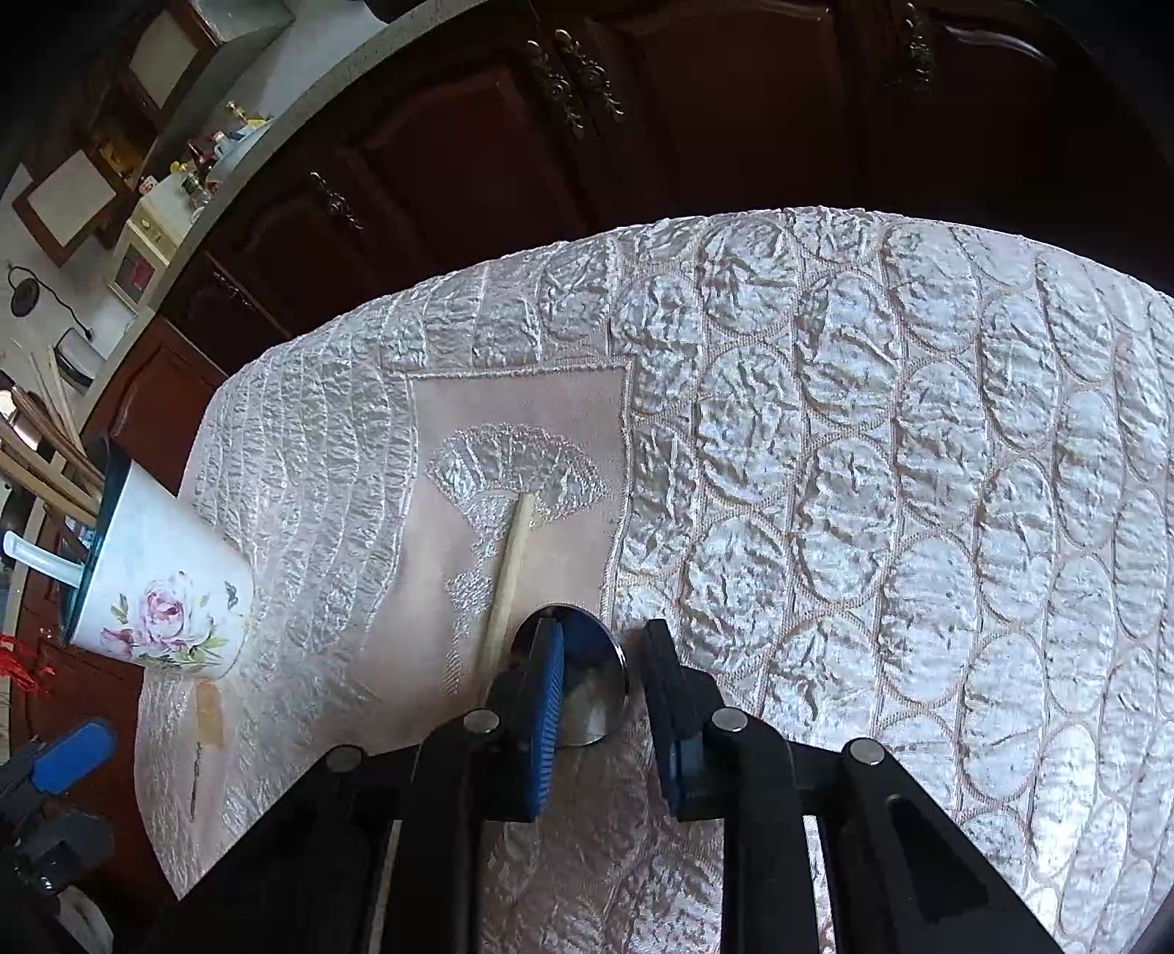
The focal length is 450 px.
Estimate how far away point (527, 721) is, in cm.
7.7
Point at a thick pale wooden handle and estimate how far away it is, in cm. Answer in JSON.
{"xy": [515, 544], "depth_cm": 14.9}
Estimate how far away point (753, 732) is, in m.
0.071
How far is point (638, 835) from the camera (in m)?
0.098
